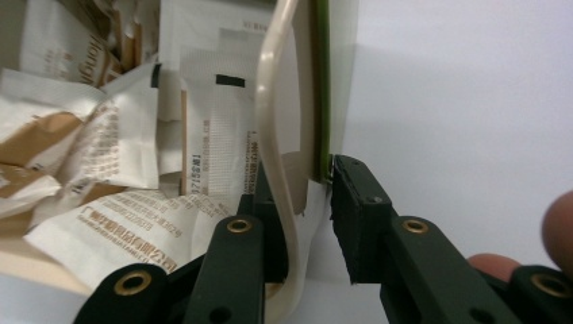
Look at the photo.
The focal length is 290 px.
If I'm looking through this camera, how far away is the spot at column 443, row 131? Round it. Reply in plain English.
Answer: The spot at column 443, row 131 lies at roughly 16cm from the camera.
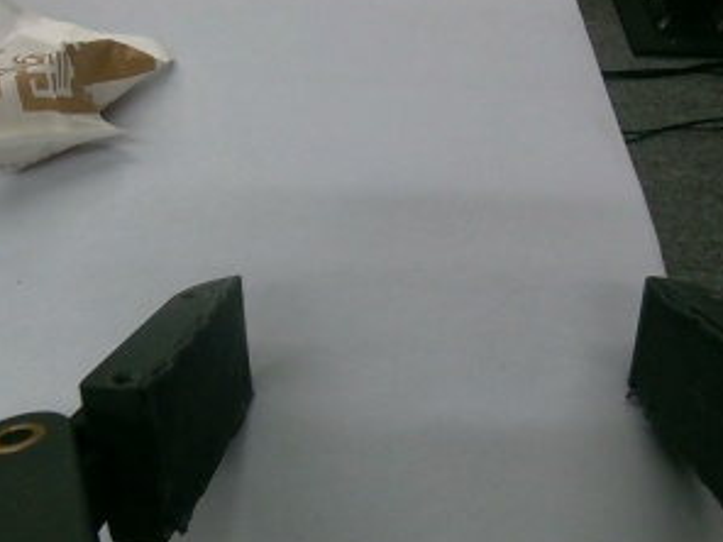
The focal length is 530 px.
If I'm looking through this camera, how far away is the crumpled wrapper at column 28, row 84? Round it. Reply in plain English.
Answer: The crumpled wrapper at column 28, row 84 lies at roughly 12cm from the camera.
